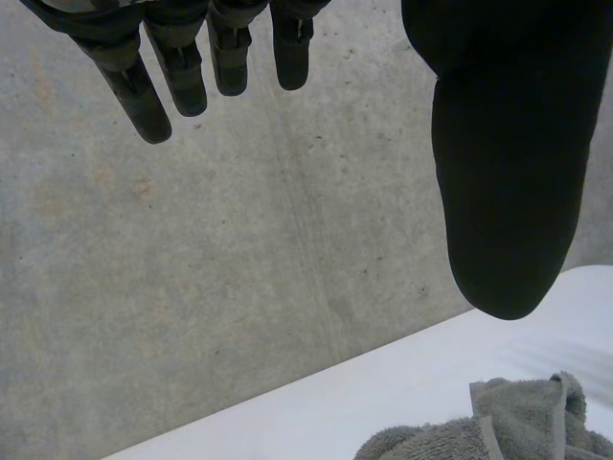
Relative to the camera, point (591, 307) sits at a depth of 27 inches.
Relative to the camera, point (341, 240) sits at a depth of 29 inches.
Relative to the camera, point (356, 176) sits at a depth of 29 inches.
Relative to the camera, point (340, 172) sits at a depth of 28 inches.
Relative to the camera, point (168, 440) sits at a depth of 24 inches.
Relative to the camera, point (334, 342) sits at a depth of 28 inches.
